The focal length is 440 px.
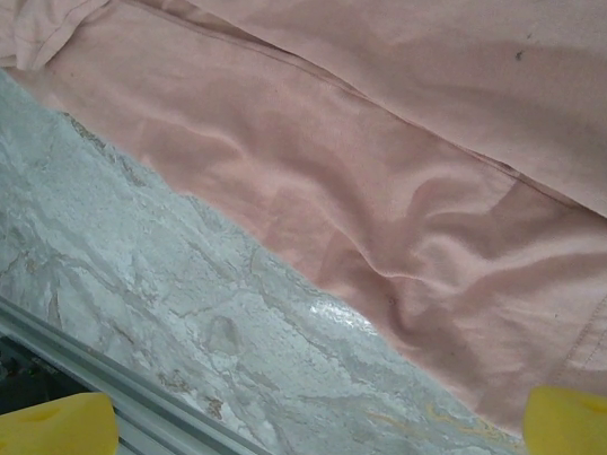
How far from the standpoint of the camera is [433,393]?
226 millimetres

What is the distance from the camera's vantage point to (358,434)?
0.26 metres

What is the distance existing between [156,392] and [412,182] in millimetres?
285

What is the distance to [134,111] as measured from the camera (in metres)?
0.32

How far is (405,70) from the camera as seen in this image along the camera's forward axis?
0.20 meters

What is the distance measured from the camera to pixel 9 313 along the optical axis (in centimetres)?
50.5

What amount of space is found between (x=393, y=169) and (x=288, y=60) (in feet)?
0.27

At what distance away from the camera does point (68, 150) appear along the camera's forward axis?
381mm

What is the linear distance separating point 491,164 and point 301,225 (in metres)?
0.11

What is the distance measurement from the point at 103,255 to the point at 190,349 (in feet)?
0.38

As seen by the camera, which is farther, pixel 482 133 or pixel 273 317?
pixel 273 317

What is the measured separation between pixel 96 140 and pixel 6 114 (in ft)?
0.48

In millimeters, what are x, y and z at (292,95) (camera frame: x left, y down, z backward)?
(6, -71, -240)

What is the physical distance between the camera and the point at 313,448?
278 millimetres

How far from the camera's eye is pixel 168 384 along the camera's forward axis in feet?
1.16

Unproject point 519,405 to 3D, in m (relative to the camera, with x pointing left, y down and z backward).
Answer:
(-0.101, 0.083, -0.199)

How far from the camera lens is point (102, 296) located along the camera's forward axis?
0.39m

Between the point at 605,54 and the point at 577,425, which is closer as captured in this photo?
the point at 577,425

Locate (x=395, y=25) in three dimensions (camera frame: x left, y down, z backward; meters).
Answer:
(-0.042, -0.092, -0.203)

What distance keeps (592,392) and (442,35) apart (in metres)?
0.17

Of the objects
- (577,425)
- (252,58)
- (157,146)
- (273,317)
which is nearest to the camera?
(577,425)

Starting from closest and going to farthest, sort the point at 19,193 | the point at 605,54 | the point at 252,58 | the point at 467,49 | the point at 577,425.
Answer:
1. the point at 577,425
2. the point at 605,54
3. the point at 467,49
4. the point at 252,58
5. the point at 19,193

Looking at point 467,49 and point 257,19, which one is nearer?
point 467,49
